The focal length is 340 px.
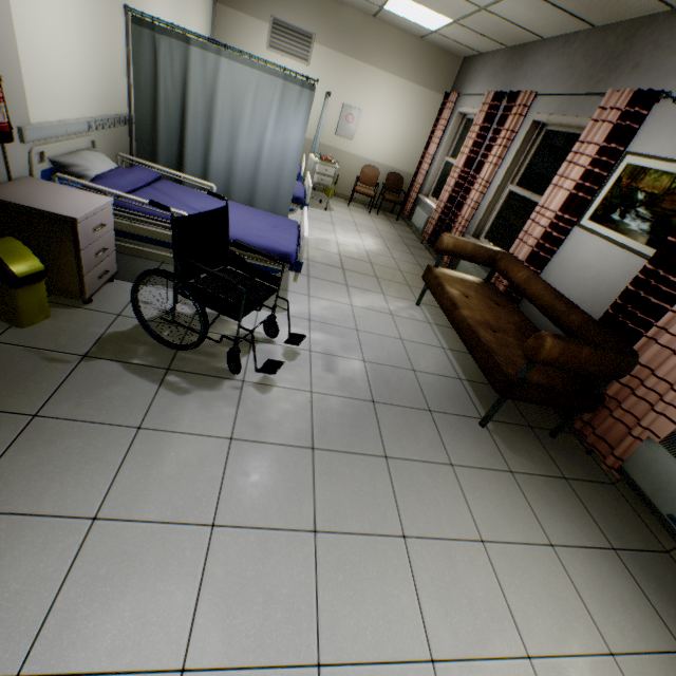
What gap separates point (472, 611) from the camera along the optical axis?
164 centimetres

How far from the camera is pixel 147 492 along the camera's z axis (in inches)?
64.4

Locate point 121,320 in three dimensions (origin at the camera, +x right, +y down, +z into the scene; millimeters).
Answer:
(-1626, -131, 2545)

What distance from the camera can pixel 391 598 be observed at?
1584 mm

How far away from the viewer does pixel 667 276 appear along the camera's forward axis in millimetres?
2514

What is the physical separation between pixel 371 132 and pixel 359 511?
7.98 meters

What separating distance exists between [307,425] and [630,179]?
11.8 feet

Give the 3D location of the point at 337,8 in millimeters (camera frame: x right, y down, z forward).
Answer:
(-10, -6183, 6352)

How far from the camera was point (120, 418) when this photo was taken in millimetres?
1905

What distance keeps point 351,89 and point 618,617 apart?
8619mm

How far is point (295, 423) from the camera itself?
2.25 meters

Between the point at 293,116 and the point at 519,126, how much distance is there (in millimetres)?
3108

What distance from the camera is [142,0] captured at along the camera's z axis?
3582 millimetres

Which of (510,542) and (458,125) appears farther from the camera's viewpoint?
(458,125)

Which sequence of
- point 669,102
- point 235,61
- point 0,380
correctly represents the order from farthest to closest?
1. point 235,61
2. point 669,102
3. point 0,380

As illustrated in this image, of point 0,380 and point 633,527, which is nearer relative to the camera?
point 0,380

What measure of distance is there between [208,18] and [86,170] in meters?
5.25

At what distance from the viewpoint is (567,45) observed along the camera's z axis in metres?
4.16

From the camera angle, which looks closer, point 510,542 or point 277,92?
point 510,542

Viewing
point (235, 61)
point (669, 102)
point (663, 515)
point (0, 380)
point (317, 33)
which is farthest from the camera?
point (317, 33)

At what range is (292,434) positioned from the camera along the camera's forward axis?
7.11 feet

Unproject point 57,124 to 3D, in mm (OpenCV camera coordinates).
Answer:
(-2175, -1659, 2621)

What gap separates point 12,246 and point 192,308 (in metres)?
1.17
